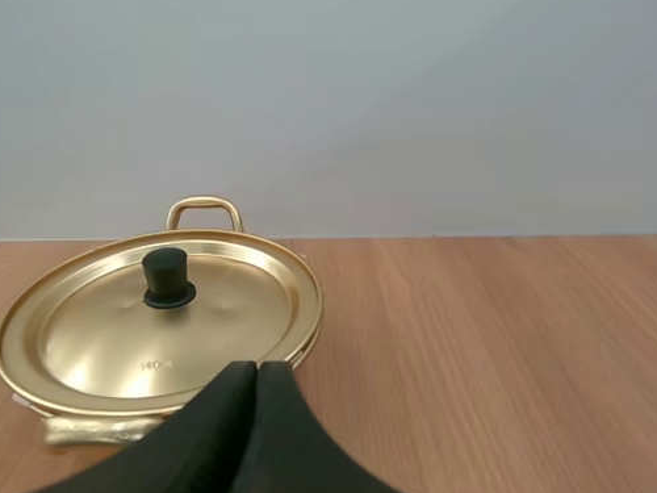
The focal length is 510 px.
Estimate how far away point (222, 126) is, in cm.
45.0
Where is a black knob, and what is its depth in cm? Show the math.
Pixel: (168, 279)
Opposite edges: (167, 247), (170, 308)
Size in the image = √((170 − 167)² + (308 − 247)²) = 61 px
Real size ≈ 3.2 cm
Depth = focal length × real size / size in the image = 510 × 3.2 / 61 = 26.8 cm
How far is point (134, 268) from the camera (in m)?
0.31
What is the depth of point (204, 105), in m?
0.44
